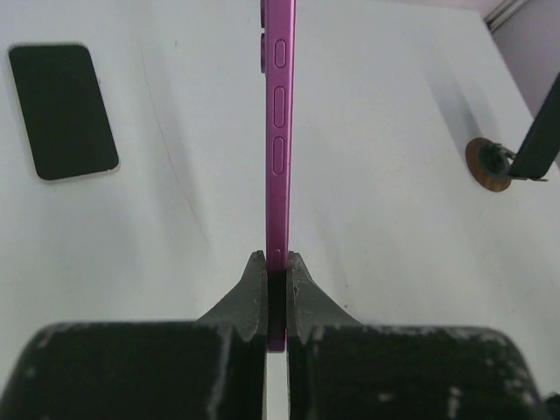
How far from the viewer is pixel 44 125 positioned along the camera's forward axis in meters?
0.314

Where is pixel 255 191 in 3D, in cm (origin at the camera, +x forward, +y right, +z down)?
(38.1, -3.1, -2.4)

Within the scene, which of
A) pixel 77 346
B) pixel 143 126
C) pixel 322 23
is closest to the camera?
pixel 77 346

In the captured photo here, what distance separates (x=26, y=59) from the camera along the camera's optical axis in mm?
327

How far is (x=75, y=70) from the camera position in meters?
0.341

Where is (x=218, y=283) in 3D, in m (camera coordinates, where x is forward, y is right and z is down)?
(0.335, -0.063, 0.069)

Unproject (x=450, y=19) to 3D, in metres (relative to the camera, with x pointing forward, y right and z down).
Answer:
(0.645, 0.318, -0.368)

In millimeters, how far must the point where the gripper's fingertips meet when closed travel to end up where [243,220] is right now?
219

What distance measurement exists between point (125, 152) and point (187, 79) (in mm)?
118

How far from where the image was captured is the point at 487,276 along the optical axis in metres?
0.470

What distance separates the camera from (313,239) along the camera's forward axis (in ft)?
1.276

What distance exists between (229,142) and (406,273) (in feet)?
0.871

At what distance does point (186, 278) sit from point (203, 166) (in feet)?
0.393

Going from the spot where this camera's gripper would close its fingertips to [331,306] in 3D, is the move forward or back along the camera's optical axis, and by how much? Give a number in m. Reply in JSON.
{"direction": "back", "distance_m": 0.062}

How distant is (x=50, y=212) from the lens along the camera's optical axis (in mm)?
299

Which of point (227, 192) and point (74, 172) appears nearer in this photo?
point (74, 172)

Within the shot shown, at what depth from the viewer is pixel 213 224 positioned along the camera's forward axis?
0.351 meters

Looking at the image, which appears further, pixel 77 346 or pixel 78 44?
pixel 78 44

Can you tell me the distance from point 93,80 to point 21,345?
25.2 cm

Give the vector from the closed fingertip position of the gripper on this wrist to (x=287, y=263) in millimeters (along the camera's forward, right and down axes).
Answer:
(-28, 3, 0)

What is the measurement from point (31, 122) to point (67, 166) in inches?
2.08

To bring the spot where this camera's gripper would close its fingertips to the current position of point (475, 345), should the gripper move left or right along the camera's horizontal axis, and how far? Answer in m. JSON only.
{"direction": "right", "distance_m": 0.021}

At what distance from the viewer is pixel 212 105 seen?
0.395 metres

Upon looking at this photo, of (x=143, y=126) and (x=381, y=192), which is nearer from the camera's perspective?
(x=143, y=126)

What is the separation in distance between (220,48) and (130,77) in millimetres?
120

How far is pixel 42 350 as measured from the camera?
33mm

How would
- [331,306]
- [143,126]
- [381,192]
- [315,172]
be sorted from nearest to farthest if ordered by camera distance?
[331,306], [143,126], [315,172], [381,192]
